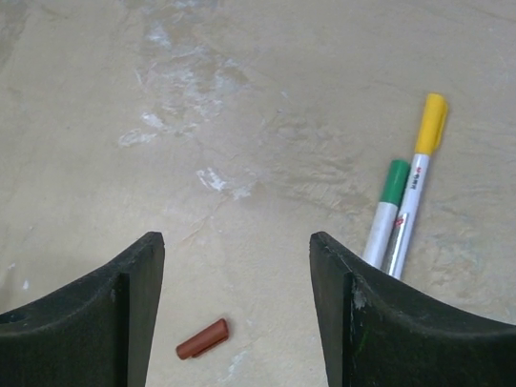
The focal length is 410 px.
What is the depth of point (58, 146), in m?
0.352
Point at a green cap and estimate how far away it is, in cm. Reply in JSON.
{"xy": [400, 166], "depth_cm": 27.6}
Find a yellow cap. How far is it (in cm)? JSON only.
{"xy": [433, 119], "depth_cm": 27.3}
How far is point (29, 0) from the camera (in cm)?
38.1
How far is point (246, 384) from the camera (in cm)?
28.9
